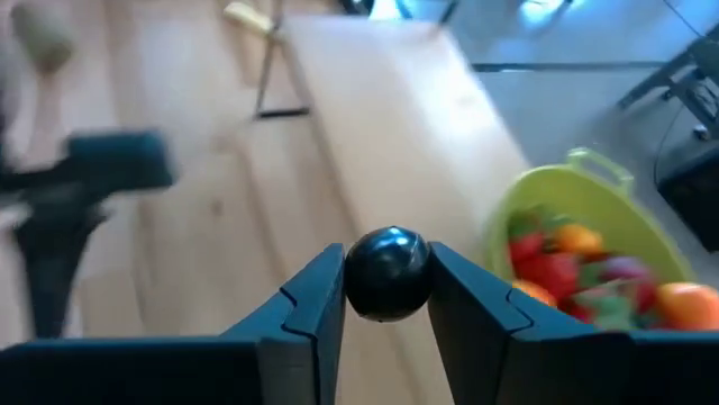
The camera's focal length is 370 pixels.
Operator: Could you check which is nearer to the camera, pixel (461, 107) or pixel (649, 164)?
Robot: Pixel (461, 107) is nearer.
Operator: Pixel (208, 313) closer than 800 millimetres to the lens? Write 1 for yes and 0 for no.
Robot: 1
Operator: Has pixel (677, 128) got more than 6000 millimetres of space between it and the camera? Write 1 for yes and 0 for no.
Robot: 0
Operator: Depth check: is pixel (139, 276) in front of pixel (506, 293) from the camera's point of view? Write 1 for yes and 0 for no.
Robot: 0
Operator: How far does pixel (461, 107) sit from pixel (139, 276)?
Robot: Looks like 344 millimetres.
